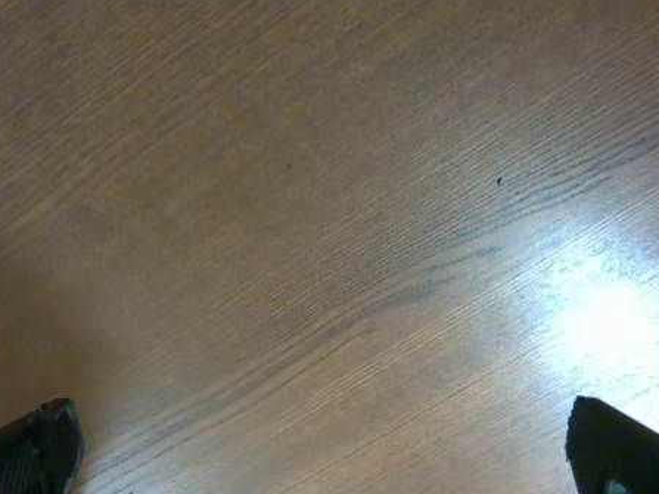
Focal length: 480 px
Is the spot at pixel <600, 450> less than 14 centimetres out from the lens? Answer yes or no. Yes.
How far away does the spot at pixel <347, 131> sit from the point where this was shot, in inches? Somewhere near 10.9 inches.
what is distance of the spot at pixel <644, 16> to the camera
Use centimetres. That's 27.4 centimetres.
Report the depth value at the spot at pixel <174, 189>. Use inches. It's 10.9 inches away.
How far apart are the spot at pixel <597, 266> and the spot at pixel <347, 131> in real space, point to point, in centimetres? 18.4 centimetres or so.
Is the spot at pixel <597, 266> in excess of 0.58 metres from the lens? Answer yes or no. No.
